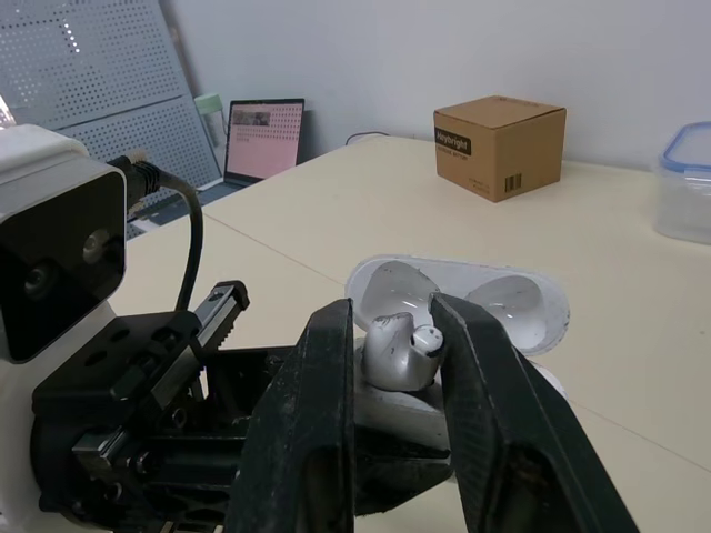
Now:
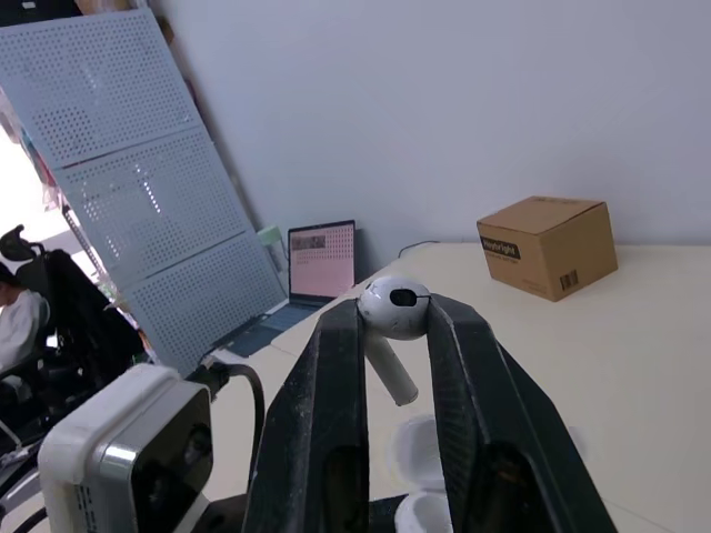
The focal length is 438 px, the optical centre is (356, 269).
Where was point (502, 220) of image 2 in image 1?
[461, 112]
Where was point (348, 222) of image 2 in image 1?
[297, 101]
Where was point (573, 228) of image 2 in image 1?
[529, 129]
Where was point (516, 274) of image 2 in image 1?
[463, 172]
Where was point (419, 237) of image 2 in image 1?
[370, 126]
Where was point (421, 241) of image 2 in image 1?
[372, 132]
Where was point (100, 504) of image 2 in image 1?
out of view
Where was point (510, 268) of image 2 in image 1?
[459, 164]
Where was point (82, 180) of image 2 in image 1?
out of view
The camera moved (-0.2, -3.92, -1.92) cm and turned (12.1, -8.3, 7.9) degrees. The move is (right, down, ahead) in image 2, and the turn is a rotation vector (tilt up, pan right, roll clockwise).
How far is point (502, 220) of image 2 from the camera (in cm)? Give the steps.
In image 1: (461, 112)
Lens distortion: small
Corrected for the turn = (461, 112) rotated by (-12.1, 8.3, -7.9) degrees = (507, 189)
Shift in y = 189 − 220 = -31 px
Pixels from centre = 189 − 269 = -80 px
Depth = (focal length × move down − pixels from centre × move ahead) ÷ shift = (438 × (-3.92) − (-80) × (-1.92)) ÷ (-31) = (-1716.96 − 153.6) ÷ (-31) = -1870.56 ÷ (-31) = 60.3 cm
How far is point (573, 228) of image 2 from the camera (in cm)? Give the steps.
In image 1: (529, 129)
Lens distortion: small
Corrected for the turn = (529, 129) rotated by (-12.1, 8.3, -7.9) degrees = (581, 193)
Shift in y = 193 − 228 = -35 px
Pixels from centre = 193 − 269 = -76 px
Depth = (focal length × move down − pixels from centre × move ahead) ÷ shift = (438 × (-3.92) − (-76) × (-1.92)) ÷ (-35) = (-1716.96 − 145.92) ÷ (-35) = -1862.88 ÷ (-35) = 53.2 cm
